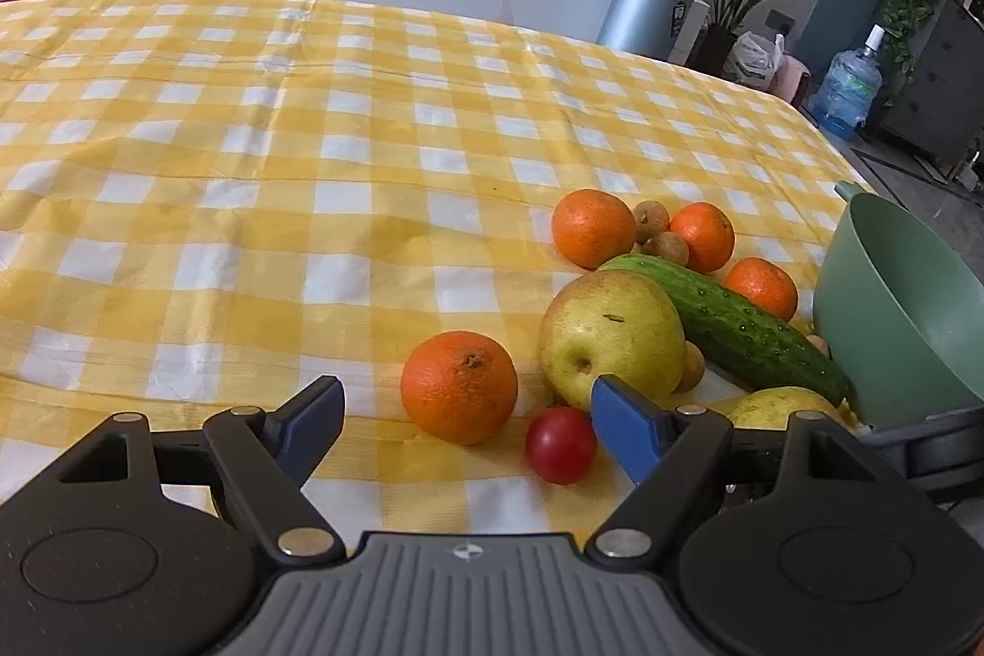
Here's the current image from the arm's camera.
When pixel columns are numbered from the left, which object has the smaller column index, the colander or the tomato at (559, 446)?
The tomato

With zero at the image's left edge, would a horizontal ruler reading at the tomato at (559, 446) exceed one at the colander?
No

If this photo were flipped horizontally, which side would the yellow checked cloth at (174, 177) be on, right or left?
Right

